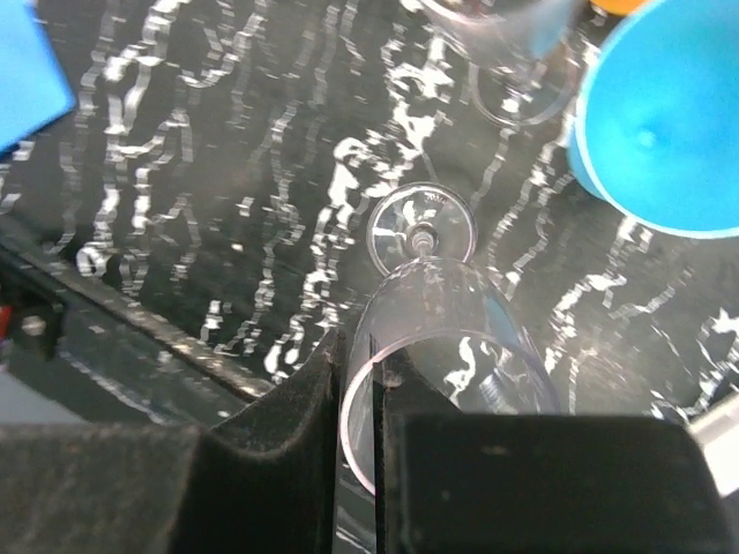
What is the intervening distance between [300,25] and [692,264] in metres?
0.312

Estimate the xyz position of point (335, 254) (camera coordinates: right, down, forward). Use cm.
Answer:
(-2.6, -1.7, 38.7)

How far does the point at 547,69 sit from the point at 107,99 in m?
0.351

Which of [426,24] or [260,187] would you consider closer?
[426,24]

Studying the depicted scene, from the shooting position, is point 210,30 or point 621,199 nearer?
point 621,199

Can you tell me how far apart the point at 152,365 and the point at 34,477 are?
0.478 meters

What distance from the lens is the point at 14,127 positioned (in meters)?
0.456

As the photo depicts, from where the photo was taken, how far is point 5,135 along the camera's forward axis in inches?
18.10

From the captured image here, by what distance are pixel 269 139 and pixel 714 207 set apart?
0.301 metres

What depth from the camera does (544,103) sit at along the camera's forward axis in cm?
31.9

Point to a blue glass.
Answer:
[723,110]

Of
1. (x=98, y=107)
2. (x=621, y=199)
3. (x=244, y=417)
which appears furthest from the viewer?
(x=98, y=107)

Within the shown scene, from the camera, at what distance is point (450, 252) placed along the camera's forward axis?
14.06 inches

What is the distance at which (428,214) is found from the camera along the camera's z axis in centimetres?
35.6

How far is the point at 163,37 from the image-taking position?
39.9cm

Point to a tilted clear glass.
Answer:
[452, 322]

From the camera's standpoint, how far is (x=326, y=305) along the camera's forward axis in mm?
398

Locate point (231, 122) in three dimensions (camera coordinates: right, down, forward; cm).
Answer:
(-10.7, -12.0, 39.4)

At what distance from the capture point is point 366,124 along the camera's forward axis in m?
0.359
